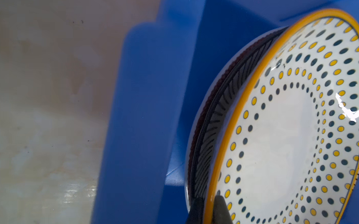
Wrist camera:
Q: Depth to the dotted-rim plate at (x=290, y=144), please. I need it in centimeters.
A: 15.6cm.
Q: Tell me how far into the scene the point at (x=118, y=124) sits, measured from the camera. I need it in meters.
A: 0.052m.
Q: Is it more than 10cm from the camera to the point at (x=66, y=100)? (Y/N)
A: Y.
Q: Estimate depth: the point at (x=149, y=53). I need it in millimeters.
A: 51mm.
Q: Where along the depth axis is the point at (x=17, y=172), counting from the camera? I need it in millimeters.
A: 138mm.
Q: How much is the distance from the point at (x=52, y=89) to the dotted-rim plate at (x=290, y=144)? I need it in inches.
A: 8.0in.
